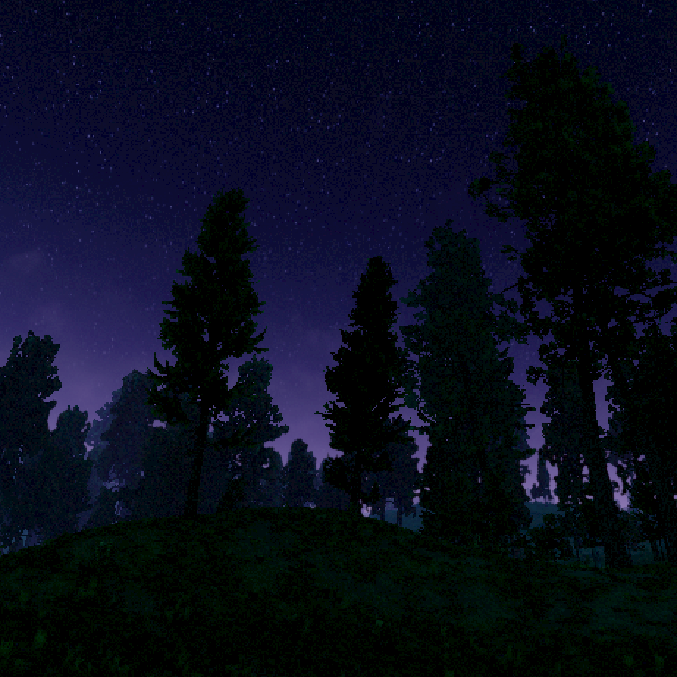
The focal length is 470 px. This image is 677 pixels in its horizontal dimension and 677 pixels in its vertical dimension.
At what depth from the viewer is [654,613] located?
44.2 ft

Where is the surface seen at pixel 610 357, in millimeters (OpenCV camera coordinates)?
(17439, 1240, 29658)

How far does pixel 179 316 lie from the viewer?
21444mm

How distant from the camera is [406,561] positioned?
1720 cm

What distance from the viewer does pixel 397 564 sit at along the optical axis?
16805 mm

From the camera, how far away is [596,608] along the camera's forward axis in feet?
45.8

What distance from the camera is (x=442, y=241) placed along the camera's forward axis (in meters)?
76.0

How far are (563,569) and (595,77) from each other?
36.1m

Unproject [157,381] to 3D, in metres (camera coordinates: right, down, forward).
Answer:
(-8.07, 1.92, 21.27)

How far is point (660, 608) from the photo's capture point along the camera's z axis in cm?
1380

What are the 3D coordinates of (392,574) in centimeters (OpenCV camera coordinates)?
(189, 811, 1600)

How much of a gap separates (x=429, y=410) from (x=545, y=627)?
6472cm

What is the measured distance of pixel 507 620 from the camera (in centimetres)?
1331

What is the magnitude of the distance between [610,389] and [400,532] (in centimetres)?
6673

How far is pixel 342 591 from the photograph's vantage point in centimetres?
1458

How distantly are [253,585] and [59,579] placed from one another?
5.10 metres
